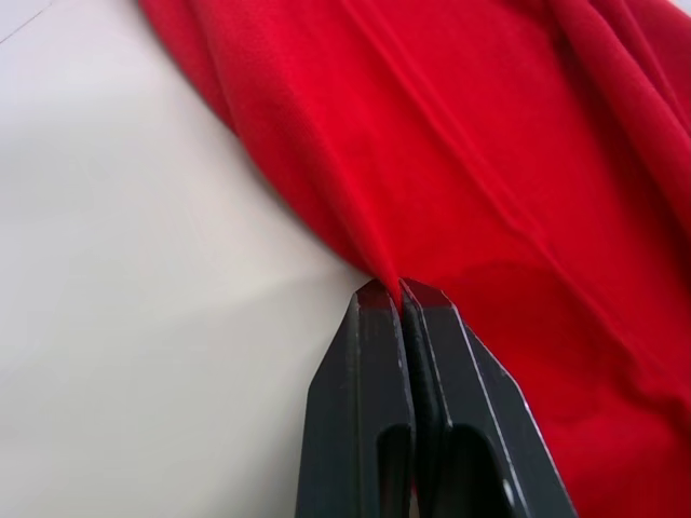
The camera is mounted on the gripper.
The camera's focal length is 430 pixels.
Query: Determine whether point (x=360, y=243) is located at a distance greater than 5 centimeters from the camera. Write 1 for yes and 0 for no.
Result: 1
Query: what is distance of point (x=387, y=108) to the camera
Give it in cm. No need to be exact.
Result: 11 centimeters.
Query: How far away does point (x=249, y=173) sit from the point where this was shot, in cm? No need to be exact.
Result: 11 centimeters.
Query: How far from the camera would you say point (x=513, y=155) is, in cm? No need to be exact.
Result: 12 centimeters.
